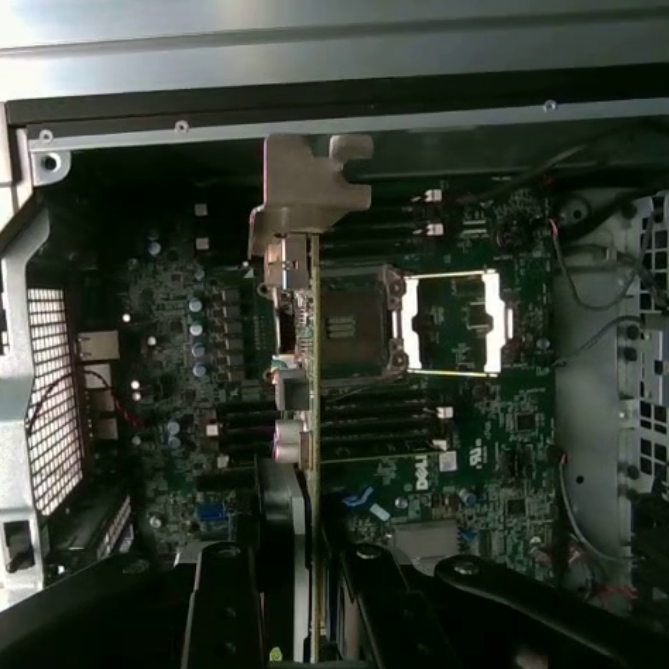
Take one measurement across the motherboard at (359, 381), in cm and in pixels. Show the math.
Physical span ≈ 29.0 cm
Endpoints: (111, 388), (552, 377)
Apparent span = √((552 − 111)² + (388 − 377)²) = 441 px
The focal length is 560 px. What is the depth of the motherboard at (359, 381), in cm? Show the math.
Distance from the camera = focal length × physical span ÷ apparent span = 560 × 29.0 ÷ 441 = 36.8 cm
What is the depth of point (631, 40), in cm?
36.0
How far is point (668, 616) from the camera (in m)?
0.31
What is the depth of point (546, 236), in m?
0.36
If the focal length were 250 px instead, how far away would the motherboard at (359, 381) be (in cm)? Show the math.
Distance from the camera = focal length × physical span ÷ apparent span = 250 × 29.0 ÷ 441 = 16.4 cm
